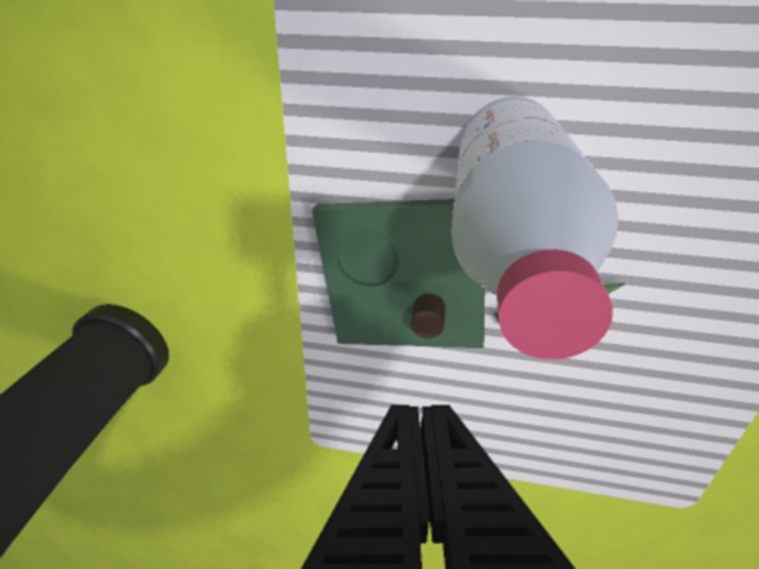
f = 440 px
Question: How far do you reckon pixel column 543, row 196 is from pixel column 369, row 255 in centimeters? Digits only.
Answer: 20

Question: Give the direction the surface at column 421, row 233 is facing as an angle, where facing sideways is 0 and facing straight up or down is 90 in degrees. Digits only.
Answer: 90

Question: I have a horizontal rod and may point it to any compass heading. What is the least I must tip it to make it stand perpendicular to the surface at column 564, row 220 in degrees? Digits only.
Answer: 25

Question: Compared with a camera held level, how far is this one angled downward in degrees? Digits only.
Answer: 57

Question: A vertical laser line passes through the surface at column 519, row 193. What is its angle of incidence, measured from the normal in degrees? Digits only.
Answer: 65

